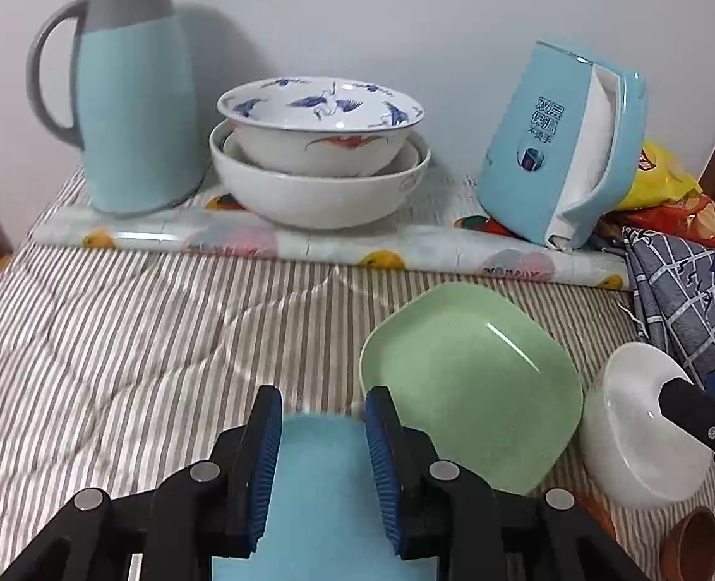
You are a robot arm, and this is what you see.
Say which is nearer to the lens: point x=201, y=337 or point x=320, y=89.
Point x=201, y=337.

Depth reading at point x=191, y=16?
0.311 m.

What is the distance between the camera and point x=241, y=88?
0.328 m.

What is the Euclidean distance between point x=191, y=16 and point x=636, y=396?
0.548 m.

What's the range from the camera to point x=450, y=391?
0.256 m.

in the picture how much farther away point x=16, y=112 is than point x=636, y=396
0.094 m.

